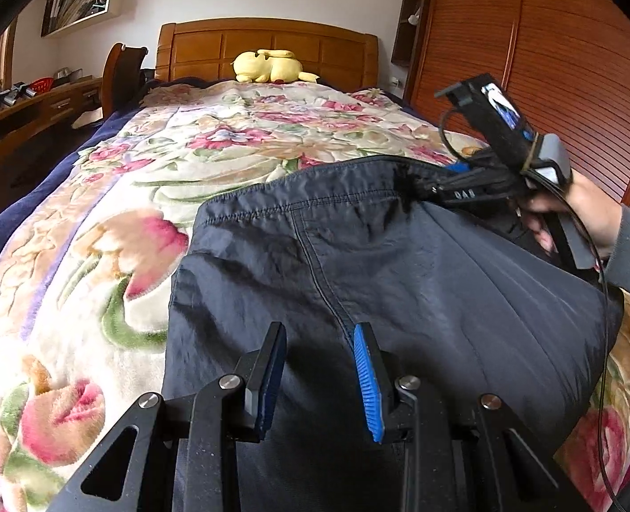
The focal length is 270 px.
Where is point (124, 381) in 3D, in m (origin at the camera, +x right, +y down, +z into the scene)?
(-0.127, 0.083, 0.136)

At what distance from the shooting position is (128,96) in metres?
0.841

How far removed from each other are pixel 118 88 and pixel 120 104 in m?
0.074

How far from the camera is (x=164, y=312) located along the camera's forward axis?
0.613ft

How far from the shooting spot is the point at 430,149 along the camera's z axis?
68.1 cm

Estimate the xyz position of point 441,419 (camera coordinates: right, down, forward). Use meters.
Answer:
(0.034, 0.043, 0.058)

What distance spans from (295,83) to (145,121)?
0.842 meters

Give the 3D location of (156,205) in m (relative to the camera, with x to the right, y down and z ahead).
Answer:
(-0.201, -0.065, 0.302)

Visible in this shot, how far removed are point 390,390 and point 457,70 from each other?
1.480 meters

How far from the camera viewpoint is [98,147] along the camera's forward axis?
49.9cm

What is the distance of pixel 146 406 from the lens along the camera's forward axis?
0.061m

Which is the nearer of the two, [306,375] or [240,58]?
[306,375]

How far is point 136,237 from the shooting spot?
25.1 cm

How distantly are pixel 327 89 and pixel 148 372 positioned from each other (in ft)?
4.629

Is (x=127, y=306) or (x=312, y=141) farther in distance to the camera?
(x=312, y=141)

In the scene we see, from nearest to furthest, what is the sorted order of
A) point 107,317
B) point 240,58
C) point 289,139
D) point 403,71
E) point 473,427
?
point 473,427, point 107,317, point 289,139, point 240,58, point 403,71

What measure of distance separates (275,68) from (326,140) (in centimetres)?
92.5

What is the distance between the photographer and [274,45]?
1273 mm

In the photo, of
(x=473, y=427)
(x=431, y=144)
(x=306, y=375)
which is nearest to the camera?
(x=473, y=427)

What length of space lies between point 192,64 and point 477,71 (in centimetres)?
150.5

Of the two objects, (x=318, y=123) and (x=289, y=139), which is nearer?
(x=289, y=139)

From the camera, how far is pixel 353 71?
148.0 centimetres

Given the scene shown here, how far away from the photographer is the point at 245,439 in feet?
0.207
